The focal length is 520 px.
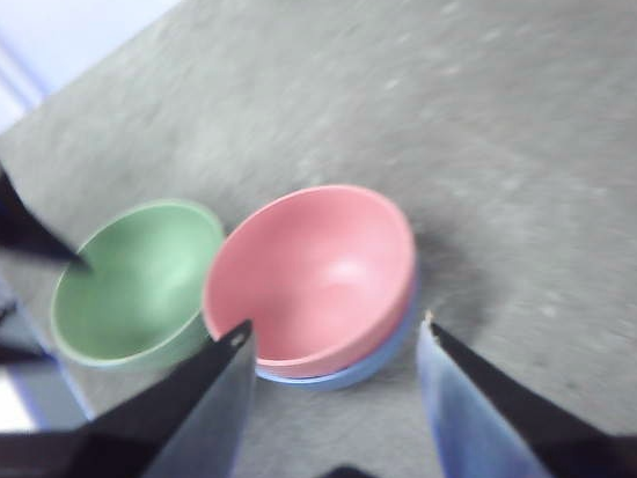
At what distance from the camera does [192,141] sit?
61.6cm

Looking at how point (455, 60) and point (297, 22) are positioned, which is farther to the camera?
point (297, 22)

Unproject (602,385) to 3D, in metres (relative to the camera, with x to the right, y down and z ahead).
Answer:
(0.188, 0.097, 0.341)

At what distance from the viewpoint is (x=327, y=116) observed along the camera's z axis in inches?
22.60

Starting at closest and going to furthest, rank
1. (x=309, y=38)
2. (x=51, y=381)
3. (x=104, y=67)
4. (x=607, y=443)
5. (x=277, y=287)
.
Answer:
(x=607, y=443), (x=277, y=287), (x=51, y=381), (x=309, y=38), (x=104, y=67)

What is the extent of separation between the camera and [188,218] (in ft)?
1.584

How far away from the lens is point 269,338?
0.397 meters

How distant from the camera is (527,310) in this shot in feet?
1.261

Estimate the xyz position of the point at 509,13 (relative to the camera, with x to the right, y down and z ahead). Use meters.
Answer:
(0.215, -0.256, 0.582)

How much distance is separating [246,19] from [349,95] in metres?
0.257

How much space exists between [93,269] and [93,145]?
26.4 cm

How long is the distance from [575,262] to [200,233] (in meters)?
0.316

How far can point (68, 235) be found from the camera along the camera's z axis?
1.919 ft

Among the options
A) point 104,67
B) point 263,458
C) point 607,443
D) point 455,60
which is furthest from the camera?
point 104,67

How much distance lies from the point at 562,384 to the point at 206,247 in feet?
1.019

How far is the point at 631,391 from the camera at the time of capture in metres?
0.334

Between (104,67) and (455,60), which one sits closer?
(455,60)

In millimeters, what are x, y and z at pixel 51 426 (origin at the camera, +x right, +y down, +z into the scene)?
(-224, 158, 452)

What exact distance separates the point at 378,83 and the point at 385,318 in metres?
0.348

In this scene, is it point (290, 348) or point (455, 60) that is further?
point (455, 60)

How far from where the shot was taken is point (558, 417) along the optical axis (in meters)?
0.084

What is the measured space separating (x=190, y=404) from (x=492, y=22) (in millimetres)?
603

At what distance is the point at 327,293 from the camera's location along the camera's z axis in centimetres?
43.2
